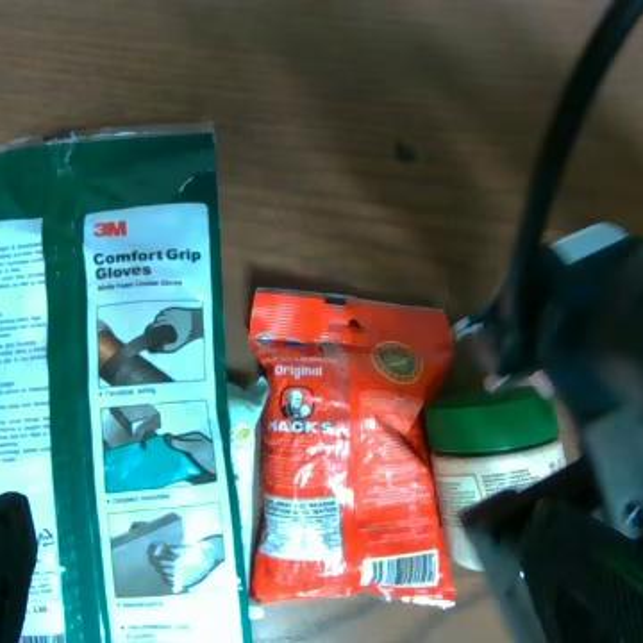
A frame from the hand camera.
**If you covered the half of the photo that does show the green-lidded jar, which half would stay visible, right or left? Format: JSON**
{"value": "left"}

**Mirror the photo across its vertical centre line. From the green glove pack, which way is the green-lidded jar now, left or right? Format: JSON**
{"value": "left"}

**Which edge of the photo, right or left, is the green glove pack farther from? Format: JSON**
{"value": "right"}

